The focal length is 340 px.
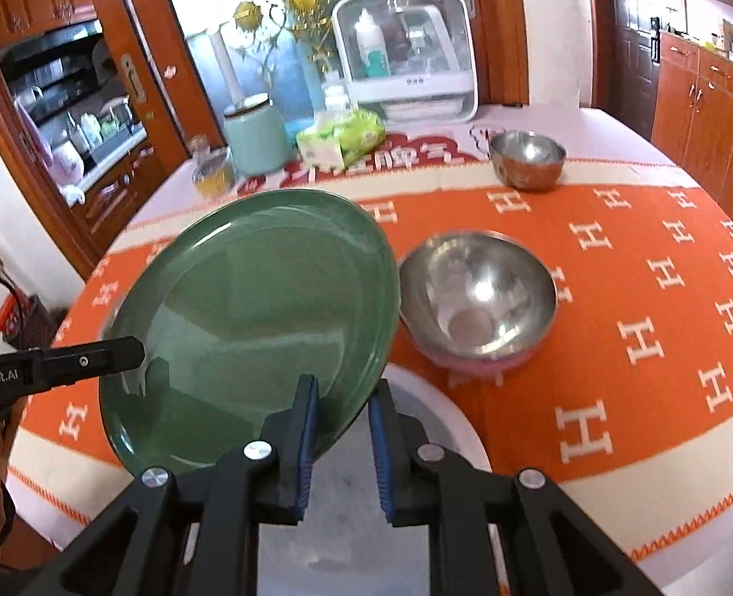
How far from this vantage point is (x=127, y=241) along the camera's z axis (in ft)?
1.727

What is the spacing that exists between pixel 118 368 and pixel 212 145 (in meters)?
0.797

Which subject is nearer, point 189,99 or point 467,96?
point 467,96

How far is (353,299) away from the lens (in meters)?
0.144

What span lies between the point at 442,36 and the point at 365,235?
1.862 ft

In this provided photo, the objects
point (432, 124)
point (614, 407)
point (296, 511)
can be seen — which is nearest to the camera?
point (296, 511)

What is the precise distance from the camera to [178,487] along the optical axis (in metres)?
0.064

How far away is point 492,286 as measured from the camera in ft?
0.830

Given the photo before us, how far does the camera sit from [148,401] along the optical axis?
154mm

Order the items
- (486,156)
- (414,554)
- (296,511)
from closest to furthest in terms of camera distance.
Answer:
(296,511) → (414,554) → (486,156)

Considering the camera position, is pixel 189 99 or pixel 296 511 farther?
pixel 189 99

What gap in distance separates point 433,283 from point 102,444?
36.5 centimetres

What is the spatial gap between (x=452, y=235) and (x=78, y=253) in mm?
1405

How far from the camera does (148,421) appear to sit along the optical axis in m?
0.145

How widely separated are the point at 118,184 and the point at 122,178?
1.85 inches

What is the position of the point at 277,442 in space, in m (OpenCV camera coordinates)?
(-0.023, 0.038, 0.082)

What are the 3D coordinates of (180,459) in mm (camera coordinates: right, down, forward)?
(-87, 77, 130)

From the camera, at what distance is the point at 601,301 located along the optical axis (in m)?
0.274

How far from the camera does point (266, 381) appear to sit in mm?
143

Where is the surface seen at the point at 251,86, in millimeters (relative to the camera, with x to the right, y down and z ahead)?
(-276, -525, 681)

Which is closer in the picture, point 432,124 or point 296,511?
point 296,511

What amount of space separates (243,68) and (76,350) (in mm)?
803

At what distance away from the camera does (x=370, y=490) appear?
0.203 m
